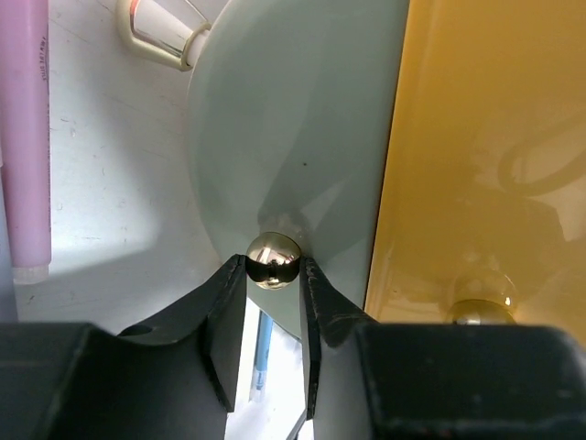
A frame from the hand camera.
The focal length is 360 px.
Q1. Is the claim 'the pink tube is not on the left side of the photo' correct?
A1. No.

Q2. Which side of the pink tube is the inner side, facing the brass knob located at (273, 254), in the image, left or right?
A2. Right.

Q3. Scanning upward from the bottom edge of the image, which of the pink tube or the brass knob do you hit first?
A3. The brass knob.

